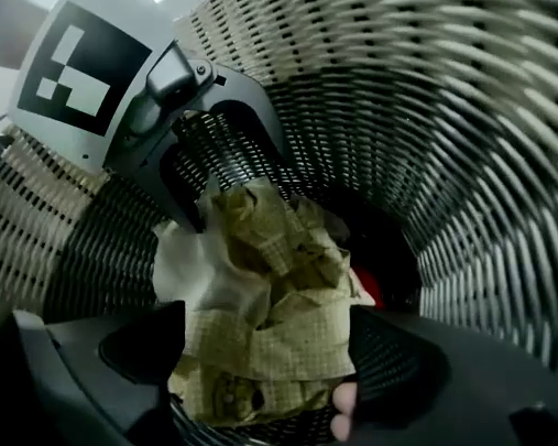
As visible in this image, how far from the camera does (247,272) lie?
166mm

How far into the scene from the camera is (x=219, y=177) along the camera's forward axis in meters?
0.268

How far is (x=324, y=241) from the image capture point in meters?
0.246

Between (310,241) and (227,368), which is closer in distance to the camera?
(227,368)

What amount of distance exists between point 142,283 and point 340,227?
12.67 inches

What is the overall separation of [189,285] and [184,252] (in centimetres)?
3.7

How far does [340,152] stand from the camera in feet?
0.603

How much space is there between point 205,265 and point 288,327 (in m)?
0.107

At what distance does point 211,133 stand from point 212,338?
262 millimetres

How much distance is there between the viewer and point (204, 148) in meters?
0.229

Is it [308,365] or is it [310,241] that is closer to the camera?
[308,365]

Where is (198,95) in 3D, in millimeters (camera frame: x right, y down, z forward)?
(-62, -103, 104)

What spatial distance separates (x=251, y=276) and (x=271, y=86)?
0.211 m

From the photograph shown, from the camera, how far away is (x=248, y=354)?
0.136 meters

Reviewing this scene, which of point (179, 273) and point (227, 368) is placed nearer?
point (227, 368)

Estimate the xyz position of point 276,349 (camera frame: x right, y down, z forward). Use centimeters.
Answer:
(0.0, 12.2, 13.7)

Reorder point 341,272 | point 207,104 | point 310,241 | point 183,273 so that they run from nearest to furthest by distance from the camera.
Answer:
point 207,104
point 183,273
point 341,272
point 310,241

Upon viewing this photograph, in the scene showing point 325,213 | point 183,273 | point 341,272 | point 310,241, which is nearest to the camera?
point 183,273

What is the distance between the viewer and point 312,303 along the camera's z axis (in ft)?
0.528

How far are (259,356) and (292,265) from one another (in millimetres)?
98

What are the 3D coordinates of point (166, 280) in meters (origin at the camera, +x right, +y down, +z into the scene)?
(-0.129, 0.067, 0.162)

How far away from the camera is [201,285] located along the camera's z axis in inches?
6.12

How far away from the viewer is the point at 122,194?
16.0 centimetres
